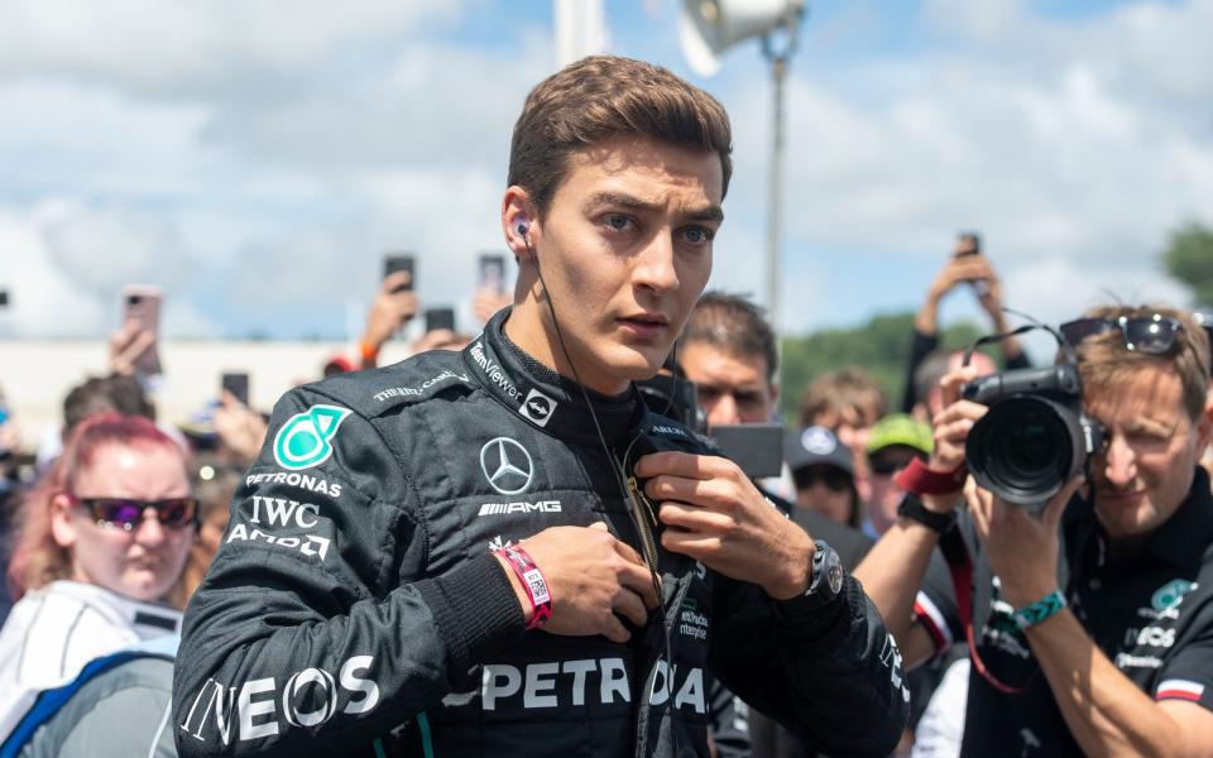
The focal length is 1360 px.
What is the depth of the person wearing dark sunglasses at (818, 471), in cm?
500.0
